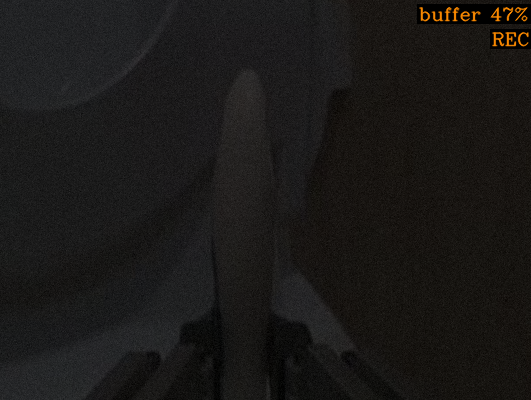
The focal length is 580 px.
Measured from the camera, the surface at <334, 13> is 744 millimeters away.
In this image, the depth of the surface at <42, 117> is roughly 281 millimeters.
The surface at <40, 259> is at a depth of 301 millimeters.
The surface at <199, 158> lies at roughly 348 millimeters from the camera.
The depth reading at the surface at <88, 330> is 329 millimeters.
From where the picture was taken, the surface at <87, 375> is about 312 millimeters away.
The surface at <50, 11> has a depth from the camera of 353 millimeters.
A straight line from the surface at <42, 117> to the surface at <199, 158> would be 99 millimeters long.
